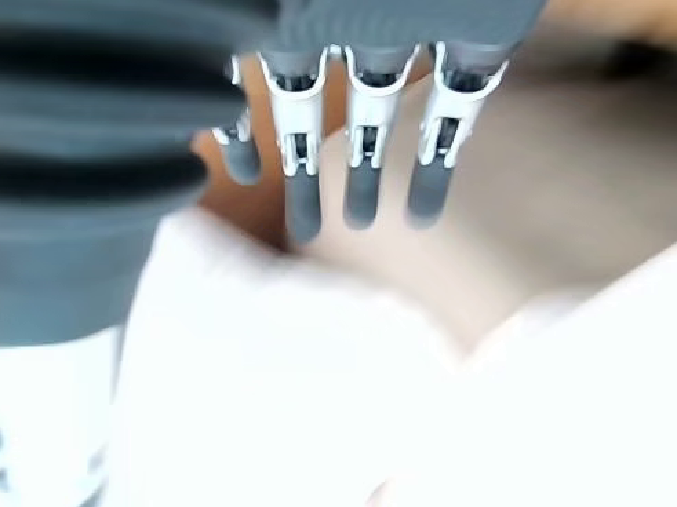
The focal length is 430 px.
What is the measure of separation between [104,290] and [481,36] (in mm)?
86

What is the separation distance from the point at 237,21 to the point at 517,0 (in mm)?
45

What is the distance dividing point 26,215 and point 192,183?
0.03 meters

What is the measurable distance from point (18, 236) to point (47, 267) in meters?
0.01

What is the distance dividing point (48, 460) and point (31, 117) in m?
0.12

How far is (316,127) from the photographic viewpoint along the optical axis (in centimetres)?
13.9

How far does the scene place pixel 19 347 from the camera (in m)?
0.09

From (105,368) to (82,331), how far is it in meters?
0.02

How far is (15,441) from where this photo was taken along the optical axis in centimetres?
11.3

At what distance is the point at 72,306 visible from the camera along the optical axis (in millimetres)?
82

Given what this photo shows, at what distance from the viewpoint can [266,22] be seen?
6.0cm

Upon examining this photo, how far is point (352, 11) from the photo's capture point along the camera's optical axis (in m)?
0.07

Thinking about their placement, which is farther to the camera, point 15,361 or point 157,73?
point 15,361

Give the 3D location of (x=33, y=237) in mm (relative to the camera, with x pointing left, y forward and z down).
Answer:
(49, 67, -3)

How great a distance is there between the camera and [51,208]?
0.197 ft

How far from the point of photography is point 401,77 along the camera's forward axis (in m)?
0.12

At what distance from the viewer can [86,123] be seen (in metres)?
0.05

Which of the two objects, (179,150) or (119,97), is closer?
(119,97)

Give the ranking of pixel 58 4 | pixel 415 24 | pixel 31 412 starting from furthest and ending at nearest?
pixel 31 412 → pixel 415 24 → pixel 58 4

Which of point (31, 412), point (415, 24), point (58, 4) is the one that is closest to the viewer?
point (58, 4)

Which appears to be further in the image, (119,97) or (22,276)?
(22,276)

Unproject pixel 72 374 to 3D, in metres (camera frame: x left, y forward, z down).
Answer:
(0.062, 0.099, 0.028)

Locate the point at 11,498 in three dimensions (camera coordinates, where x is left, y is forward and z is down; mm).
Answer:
(107, 137, 81)
